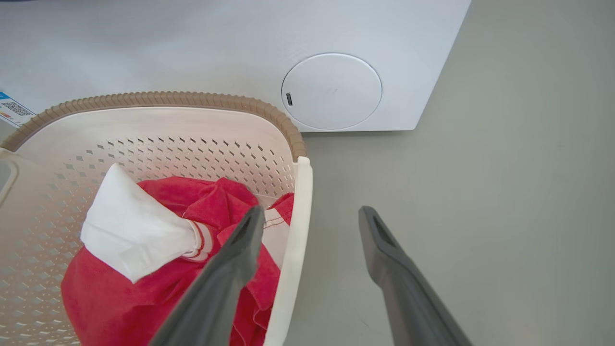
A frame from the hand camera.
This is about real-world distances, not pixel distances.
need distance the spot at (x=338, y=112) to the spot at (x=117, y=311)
roughly 27.3 centimeters
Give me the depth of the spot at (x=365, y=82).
roughly 23.4 centimeters
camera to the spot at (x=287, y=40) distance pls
roughly 19.5 centimeters
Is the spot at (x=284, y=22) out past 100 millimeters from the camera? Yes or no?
yes
